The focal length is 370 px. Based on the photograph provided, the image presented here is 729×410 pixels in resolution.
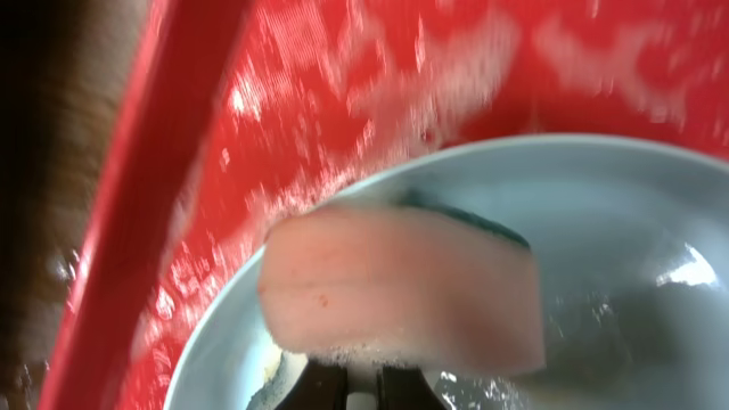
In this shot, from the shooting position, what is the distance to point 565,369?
4.01 inches

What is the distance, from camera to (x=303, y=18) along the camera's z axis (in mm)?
90

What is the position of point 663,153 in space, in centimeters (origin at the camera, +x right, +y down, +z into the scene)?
(6.2, -1.1, 7.6)

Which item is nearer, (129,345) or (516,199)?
(516,199)

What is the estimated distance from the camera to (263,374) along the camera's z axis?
10.4cm

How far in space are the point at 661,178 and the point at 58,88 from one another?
149 mm

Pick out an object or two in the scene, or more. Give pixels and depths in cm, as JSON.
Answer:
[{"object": "soft pink sponge", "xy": [400, 289], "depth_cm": 7.7}, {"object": "glossy plate", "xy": [637, 262], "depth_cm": 9.1}]

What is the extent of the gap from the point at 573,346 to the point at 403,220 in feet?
0.207

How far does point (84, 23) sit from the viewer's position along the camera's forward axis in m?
0.094

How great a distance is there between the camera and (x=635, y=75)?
0.090m

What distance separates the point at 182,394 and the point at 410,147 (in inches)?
3.58

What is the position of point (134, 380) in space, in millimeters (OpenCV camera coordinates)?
(-70, 53, 111)

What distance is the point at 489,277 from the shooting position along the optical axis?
0.083 metres

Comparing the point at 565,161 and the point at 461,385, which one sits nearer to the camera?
the point at 565,161

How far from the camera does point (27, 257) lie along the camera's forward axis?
0.353 ft

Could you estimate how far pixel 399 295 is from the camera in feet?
0.253

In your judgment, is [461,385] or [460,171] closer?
[460,171]

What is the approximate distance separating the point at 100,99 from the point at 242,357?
0.079 meters
